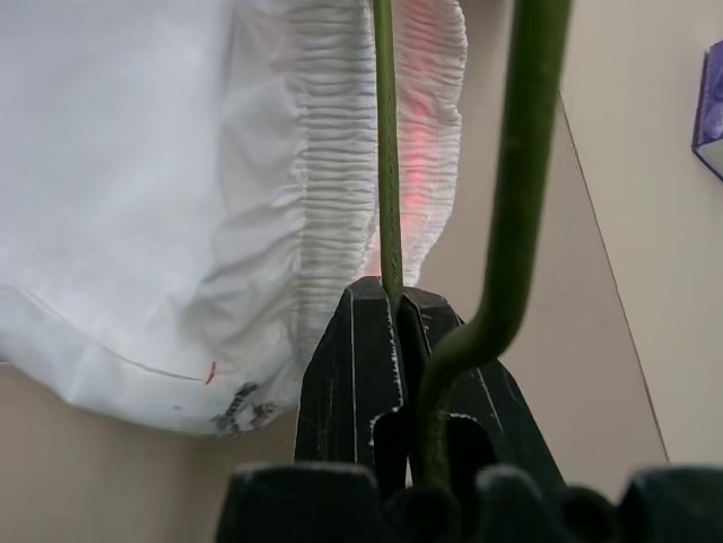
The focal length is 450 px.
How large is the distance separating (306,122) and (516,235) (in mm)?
67

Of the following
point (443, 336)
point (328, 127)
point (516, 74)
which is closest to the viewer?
point (516, 74)

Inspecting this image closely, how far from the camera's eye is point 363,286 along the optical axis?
0.268 feet

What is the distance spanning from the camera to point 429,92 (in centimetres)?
12.1

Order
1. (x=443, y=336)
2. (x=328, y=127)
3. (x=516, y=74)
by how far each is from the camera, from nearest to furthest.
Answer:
1. (x=516, y=74)
2. (x=443, y=336)
3. (x=328, y=127)

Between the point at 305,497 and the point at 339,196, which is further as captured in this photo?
the point at 339,196

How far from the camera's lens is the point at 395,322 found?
72mm

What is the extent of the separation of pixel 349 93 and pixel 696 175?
0.394 meters

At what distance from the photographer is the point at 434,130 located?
12.4 cm

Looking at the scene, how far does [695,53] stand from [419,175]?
0.430 meters

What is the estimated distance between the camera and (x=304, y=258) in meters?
0.107

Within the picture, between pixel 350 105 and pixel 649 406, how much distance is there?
12.10 inches

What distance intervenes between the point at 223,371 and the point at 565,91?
0.289 meters

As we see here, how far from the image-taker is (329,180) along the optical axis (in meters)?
0.105

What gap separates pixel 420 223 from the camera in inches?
4.65

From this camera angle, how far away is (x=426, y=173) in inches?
4.77

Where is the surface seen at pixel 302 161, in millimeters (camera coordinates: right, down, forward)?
(-13, -26, 107)

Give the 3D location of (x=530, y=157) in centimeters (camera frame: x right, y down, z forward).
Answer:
(2.0, -1.3, 5.0)

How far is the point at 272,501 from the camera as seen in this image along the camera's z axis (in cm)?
4.9

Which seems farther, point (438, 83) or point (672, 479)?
point (438, 83)

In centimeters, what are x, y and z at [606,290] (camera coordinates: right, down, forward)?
(16.3, 1.4, 28.9)

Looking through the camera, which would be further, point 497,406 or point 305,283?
point 305,283

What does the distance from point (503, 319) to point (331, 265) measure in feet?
0.169
